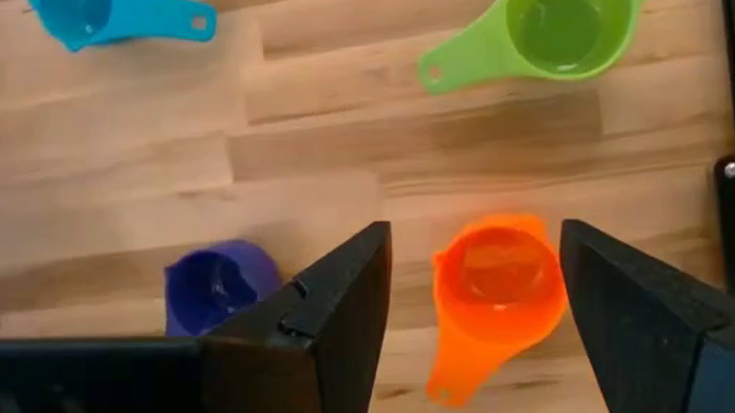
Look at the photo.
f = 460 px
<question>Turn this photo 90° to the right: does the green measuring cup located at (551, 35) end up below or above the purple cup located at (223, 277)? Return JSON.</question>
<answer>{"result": "below"}</answer>
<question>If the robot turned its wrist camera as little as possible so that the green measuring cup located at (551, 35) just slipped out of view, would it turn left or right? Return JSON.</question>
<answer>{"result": "left"}</answer>
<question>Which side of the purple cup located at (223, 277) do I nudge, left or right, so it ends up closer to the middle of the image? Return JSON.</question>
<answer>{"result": "left"}</answer>
